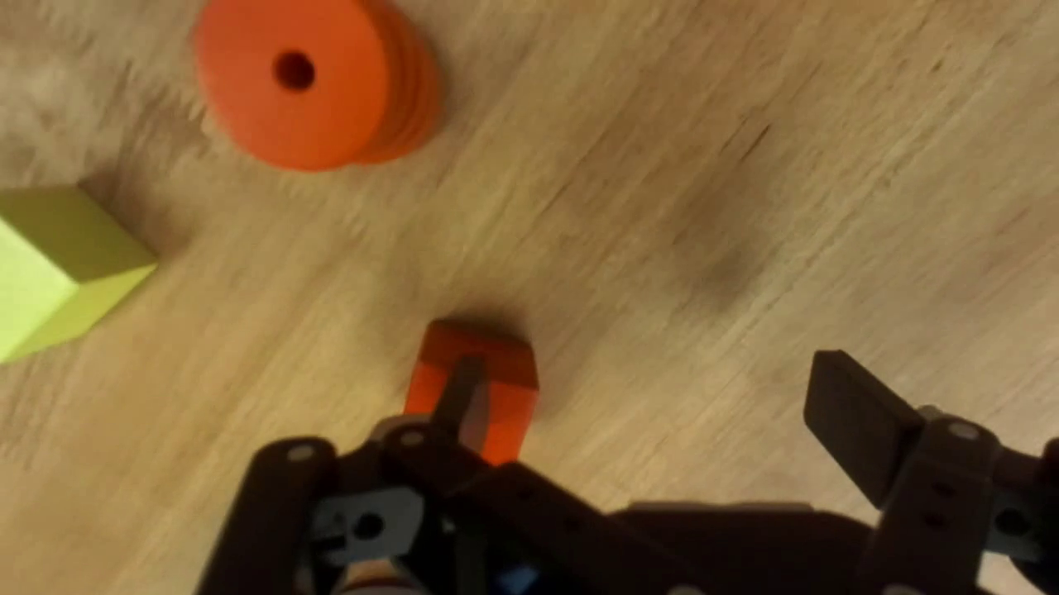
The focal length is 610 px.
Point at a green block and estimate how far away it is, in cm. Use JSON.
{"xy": [75, 263], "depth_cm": 14.5}
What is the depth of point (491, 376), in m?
0.160
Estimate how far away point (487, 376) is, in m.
0.159
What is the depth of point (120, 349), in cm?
18.1
